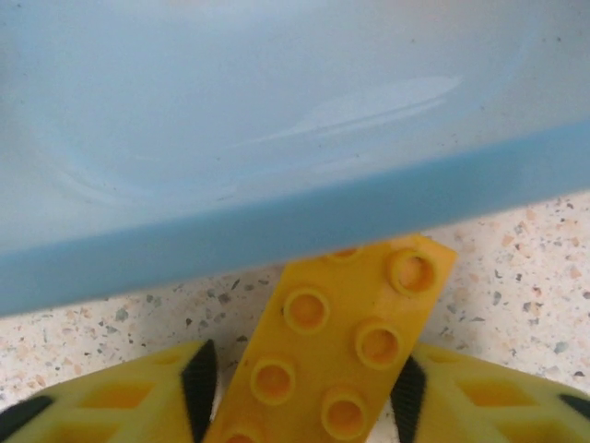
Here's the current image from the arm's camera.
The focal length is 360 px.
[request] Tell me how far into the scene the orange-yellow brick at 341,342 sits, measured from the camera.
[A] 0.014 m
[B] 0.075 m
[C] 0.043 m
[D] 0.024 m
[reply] B
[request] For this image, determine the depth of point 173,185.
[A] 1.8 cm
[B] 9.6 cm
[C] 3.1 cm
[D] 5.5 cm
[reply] B
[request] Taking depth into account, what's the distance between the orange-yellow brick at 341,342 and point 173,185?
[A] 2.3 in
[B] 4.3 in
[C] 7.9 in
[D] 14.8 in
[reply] A
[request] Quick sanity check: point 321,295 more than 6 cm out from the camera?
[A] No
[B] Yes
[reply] B
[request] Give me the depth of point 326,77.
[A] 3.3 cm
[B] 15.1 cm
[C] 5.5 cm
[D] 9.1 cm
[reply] D
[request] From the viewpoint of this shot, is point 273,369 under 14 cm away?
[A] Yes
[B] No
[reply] A
